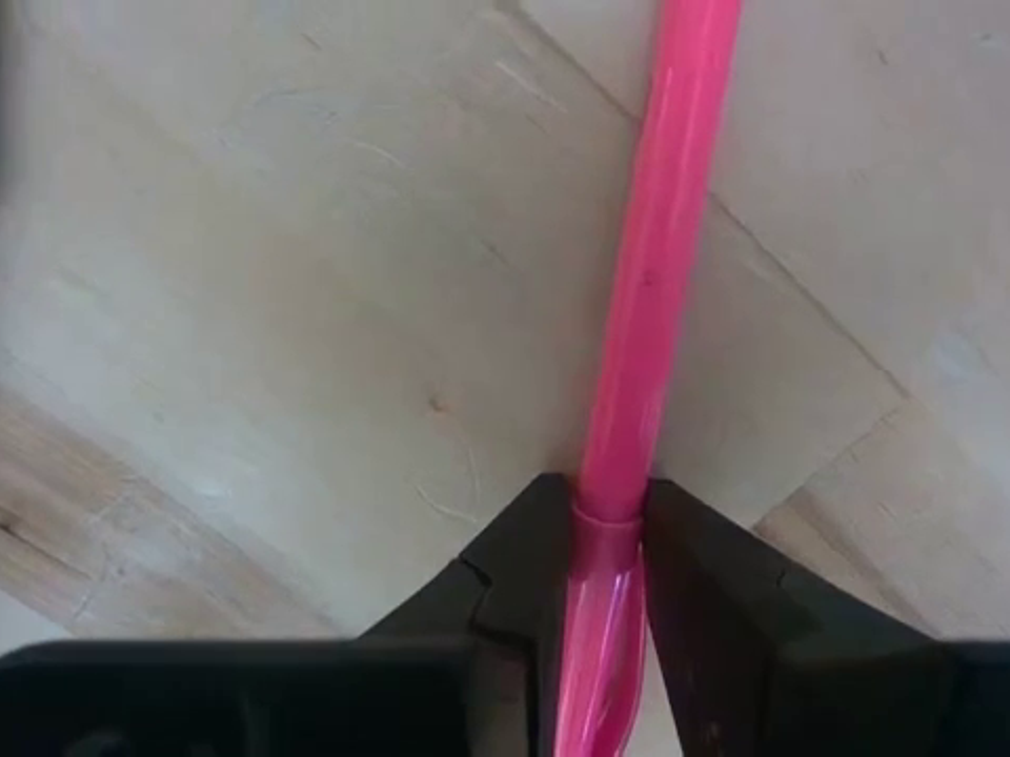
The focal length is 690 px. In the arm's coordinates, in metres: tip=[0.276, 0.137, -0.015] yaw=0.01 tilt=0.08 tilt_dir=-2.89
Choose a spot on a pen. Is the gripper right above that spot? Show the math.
Pen: at (640, 251)
Spot straight below the gripper: (601, 500)
Error right in the picture ≈ 0.003 m
Error up in the picture ≈ 0.041 m
Picture right, in the arm's axes = (cos(yaw), sin(yaw)) = (cos(0.01), sin(0.01)) = (1.000, 0.010)
Picture up, in the arm's axes = (-sin(yaw), cos(yaw)) = (-0.010, 1.000)
Move = error right × picture right + error up × picture up = 0.003 × (1.000, 0.010) + 0.041 × (-0.010, 1.000) = (0.003, 0.041) m
New position = tip + move = (0.276, 0.137) + (0.003, 0.041) = (0.279, 0.178) m
Length of the move = √(0.003² + 0.041²) = 0.041 m
Lined up (within 0.02 m)? 0.041 ≥ 0.02, so no
